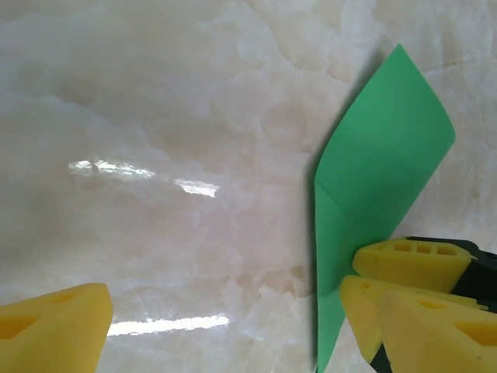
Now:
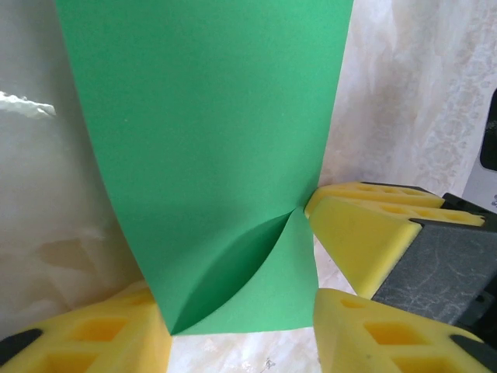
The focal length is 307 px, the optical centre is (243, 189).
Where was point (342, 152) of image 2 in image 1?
[422, 223]
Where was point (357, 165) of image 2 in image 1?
[433, 231]
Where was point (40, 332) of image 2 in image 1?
on the gripper
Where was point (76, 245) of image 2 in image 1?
[304, 269]
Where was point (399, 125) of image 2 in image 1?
[464, 201]
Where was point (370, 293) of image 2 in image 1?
moved
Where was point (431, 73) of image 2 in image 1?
[487, 162]
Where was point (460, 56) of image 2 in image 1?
out of view
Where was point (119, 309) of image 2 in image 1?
on the gripper
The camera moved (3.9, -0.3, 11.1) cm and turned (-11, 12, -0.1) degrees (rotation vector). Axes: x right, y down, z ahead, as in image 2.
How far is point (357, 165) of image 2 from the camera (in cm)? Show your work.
Match in image 1: (433, 231)
Lens distortion: small
Without the rotation = (433, 231) rotated by (11, -12, 0.1) degrees = (352, 171)
Parallax in y = 171 − 165 = 6 px, too small to triangulate
Depth by eye ≈ 17.6 cm
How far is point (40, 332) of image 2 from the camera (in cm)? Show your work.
Match in image 1: it moves with the camera, so can't triangulate
Depth by eye ≈ 6.3 cm
